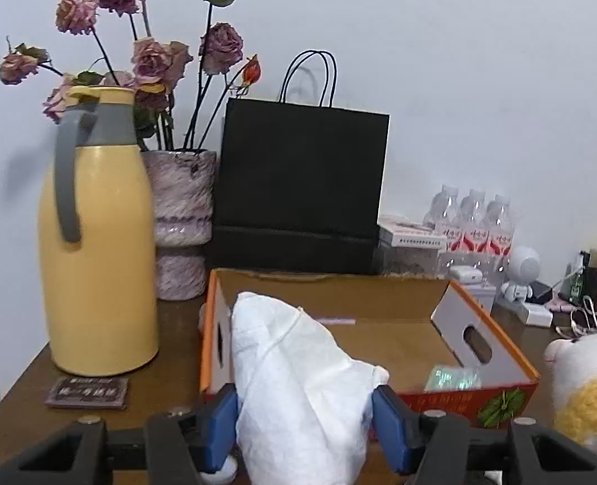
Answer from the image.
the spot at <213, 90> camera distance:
0.674 m
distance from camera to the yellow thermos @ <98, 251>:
0.380 m
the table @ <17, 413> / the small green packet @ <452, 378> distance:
0.442 m
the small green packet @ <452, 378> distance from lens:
0.377 m
